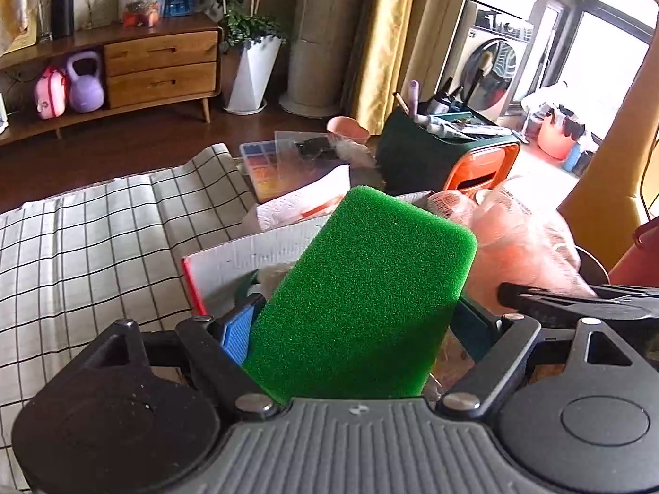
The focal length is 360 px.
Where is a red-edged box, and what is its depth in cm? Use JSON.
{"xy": [248, 258], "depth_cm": 29.5}
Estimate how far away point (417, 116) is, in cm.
45.0
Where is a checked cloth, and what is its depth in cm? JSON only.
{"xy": [78, 239], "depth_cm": 34.6}
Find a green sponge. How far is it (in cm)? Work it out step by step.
Location: (367, 301)
Edges: (285, 277), (441, 343)
Apparent size = sqrt((441 - 285)^2 + (343 - 277)^2) = 169 px
Physical size ≈ 6.2 cm
Depth = focal length * physical size / apparent size = 360 * 6.2 / 169 = 13.2 cm
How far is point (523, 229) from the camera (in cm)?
22.1
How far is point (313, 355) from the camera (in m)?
0.12
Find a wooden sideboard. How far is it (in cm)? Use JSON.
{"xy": [159, 65], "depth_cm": 117.5}
